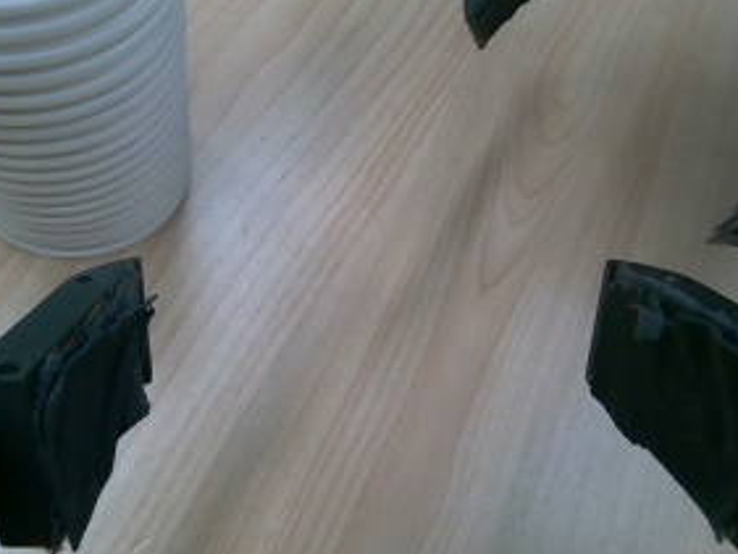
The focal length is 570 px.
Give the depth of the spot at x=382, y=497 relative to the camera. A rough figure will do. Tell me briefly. The spot at x=382, y=497 appears at a camera distance of 17 cm.
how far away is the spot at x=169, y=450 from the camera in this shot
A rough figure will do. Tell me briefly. Relative to the camera, the spot at x=169, y=450 sits at a depth of 16 cm.
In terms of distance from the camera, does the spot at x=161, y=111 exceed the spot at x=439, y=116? no
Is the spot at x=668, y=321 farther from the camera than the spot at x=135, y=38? no
